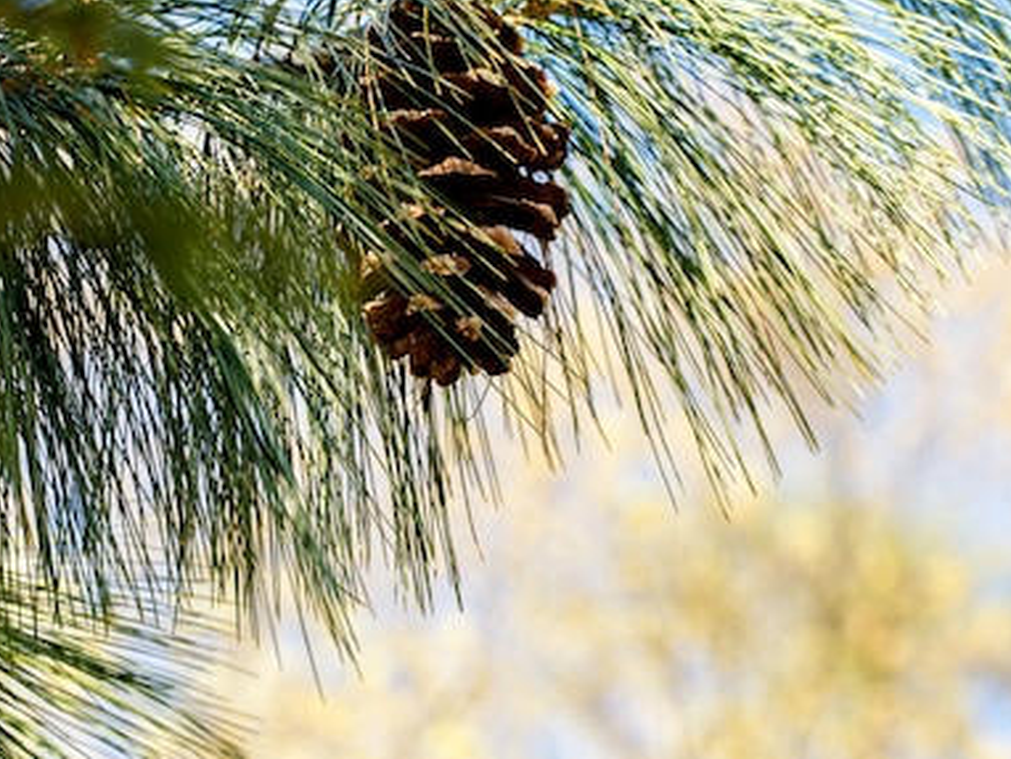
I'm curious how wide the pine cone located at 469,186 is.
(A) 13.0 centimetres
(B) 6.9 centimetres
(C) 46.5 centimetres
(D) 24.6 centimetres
(B) 6.9 centimetres

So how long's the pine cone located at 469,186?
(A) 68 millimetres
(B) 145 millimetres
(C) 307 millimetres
(B) 145 millimetres

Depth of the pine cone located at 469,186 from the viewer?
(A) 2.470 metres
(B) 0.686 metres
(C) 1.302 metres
(C) 1.302 metres

